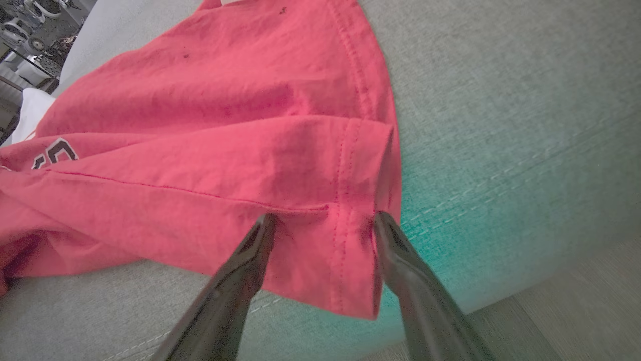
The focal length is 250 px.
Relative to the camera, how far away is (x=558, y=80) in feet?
0.326

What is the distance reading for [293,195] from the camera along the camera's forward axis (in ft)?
0.353

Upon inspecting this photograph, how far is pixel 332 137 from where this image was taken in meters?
0.105

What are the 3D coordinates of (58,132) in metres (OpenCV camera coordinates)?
(-0.188, -0.049, 0.168)

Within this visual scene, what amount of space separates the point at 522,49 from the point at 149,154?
18.6cm

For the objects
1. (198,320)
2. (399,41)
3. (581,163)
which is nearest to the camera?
(198,320)

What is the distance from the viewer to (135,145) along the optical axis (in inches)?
5.34

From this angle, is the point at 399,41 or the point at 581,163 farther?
the point at 399,41

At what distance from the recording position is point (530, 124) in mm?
101

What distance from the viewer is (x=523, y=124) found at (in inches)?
3.98

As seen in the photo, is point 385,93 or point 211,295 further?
point 385,93

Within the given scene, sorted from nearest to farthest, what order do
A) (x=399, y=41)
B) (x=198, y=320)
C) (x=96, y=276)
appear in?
(x=198, y=320)
(x=399, y=41)
(x=96, y=276)

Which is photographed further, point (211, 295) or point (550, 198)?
point (550, 198)

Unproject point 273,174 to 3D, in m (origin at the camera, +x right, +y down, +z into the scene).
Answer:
(-0.020, -0.011, 0.106)

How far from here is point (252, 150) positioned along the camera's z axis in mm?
110

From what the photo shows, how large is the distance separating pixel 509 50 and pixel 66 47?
11.777 ft

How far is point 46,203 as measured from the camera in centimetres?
13.7

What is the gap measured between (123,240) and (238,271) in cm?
9.2

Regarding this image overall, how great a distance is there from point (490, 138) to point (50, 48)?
3667 millimetres

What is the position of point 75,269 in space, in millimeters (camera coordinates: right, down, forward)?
(-152, 43, 147)

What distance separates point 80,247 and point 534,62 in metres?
0.257

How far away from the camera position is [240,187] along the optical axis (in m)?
0.110

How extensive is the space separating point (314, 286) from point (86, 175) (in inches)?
5.51
